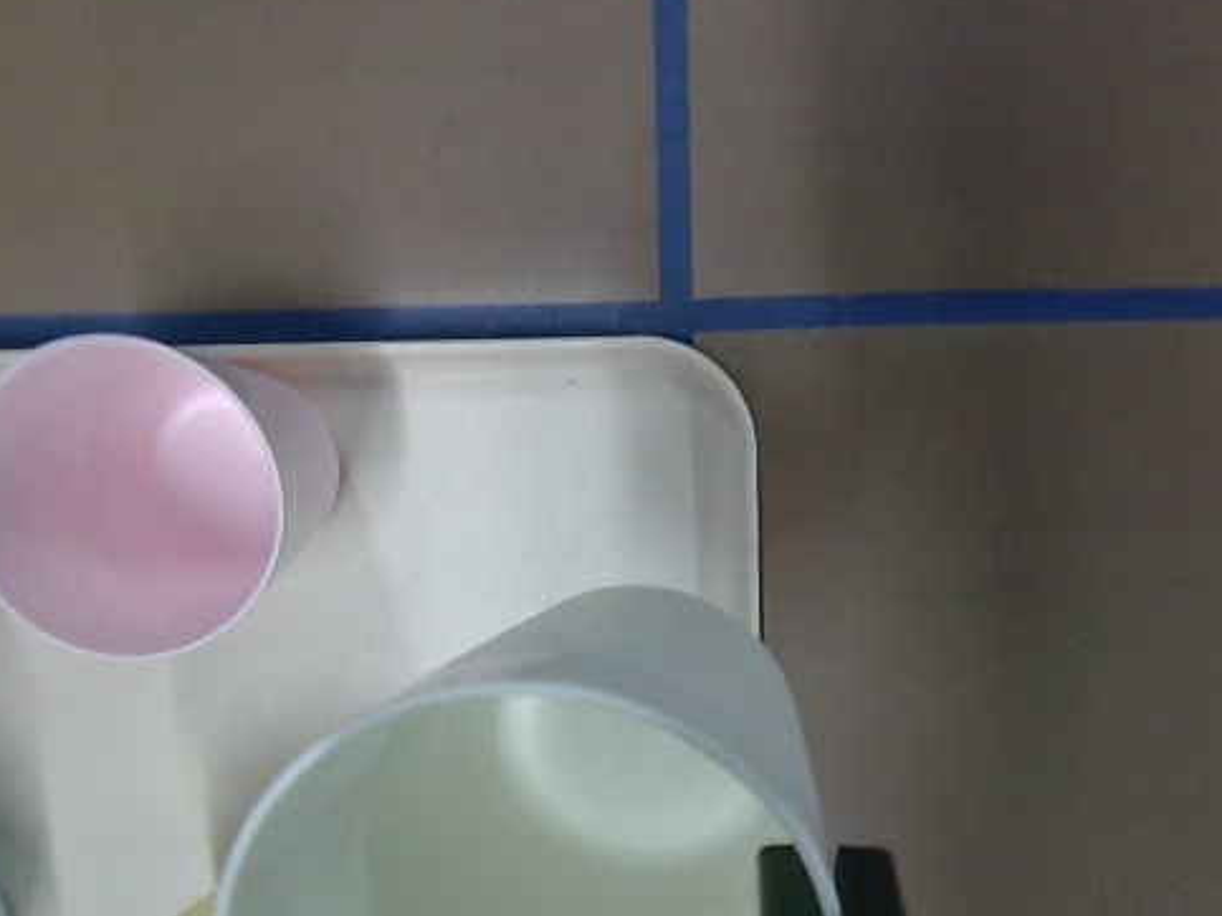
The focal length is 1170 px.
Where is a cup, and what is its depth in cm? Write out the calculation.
Position in the image: (140, 479)
Opposite edges: (93, 650), (180, 351)
Size in the image = √((180 − 93)² + (650 − 351)²) = 311 px
Actual size ≈ 9.0 cm
Depth = focal length × actual size / size in the image = 1170 × 9.0 / 311 = 33.9 cm
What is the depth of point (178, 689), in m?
0.38
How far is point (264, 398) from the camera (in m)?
0.33
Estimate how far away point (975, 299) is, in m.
0.38
